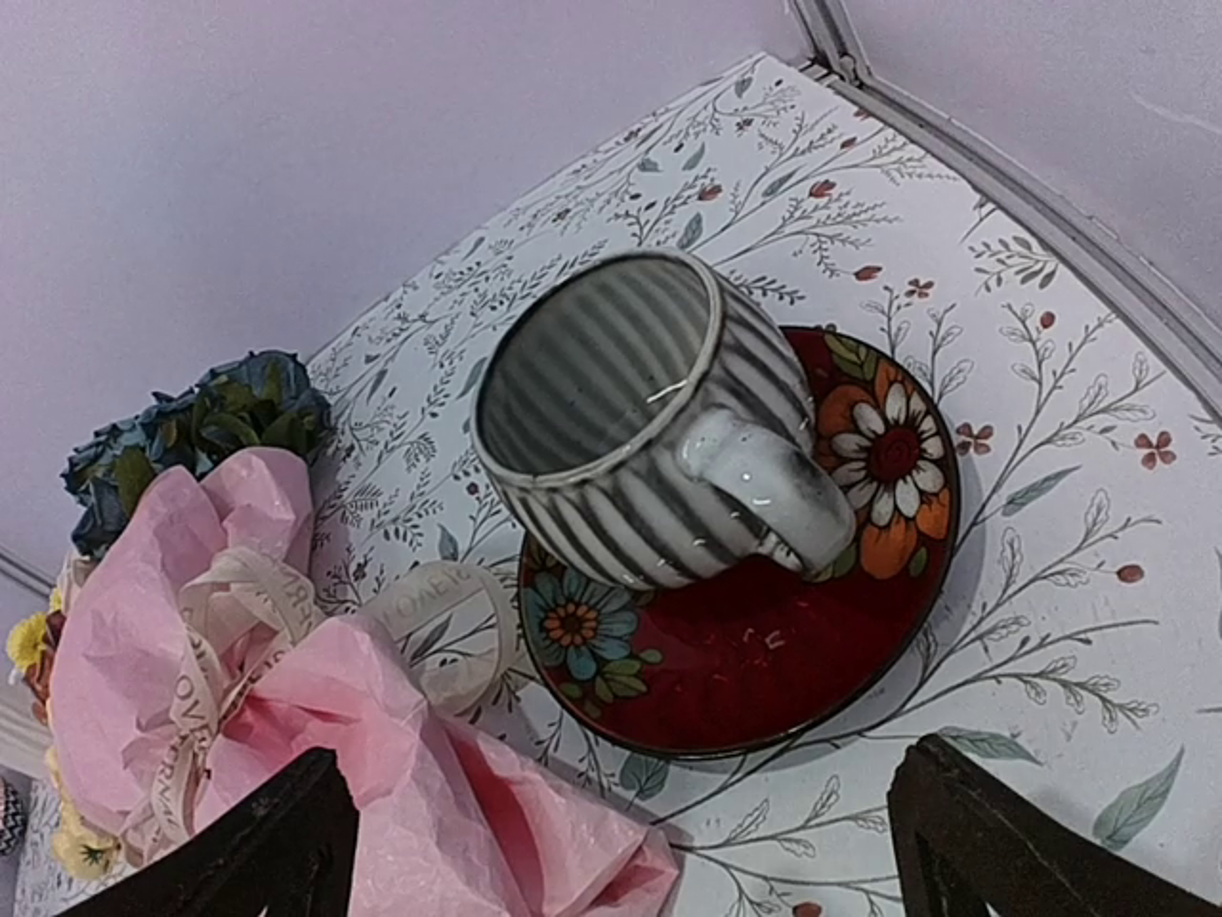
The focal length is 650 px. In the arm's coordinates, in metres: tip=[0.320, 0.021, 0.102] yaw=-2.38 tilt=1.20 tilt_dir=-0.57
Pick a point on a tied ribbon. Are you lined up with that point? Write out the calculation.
Tied ribbon: at (249, 610)
Where the gripper would land if it went straight down: (799, 825)
Offset right in the picture ~ -0.197 m
Offset up in the picture ~ 0.085 m
Picture right, in the arm's axes = (cos(yaw), sin(yaw)) = (cos(-2.38), sin(-2.38)) = (-0.724, -0.690)
Picture up, in the arm's axes = (-sin(yaw), cos(yaw)) = (0.690, -0.724)
Move = offset right * picture right + offset up * picture up = -0.197 * (-0.724, -0.690) + 0.085 * (0.690, -0.724) = (0.201, 0.074) m
Goal = tip + move = (0.320, 0.021) + (0.201, 0.074) = (0.521, 0.095) m
Distance to move = sqrt(0.201**2 + 0.074**2) = 0.214 m
Lined up (within 0.02 m)? 0.214 >= 0.02, so no
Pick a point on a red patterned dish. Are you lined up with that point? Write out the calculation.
Red patterned dish: at (728, 663)
Where the gripper would land if it went straight down: (799, 825)
Offset right in the picture ~ -0.013 m
Offset up in the picture ~ 0.051 m
Picture right, in the arm's axes = (cos(yaw), sin(yaw)) = (cos(-2.38), sin(-2.38)) = (-0.724, -0.690)
Picture up, in the arm's axes = (-sin(yaw), cos(yaw)) = (0.690, -0.724)
Move = offset right * picture right + offset up * picture up = -0.013 * (-0.724, -0.690) + 0.051 * (0.690, -0.724) = (0.045, -0.028) m
Goal = tip + move = (0.320, 0.021) + (0.045, -0.028) = (0.365, -0.007) m
Distance to move = sqrt(0.045**2 + (-0.028)**2) = 0.053 m
Lined up (within 0.02 m)? 0.053 >= 0.02, so no
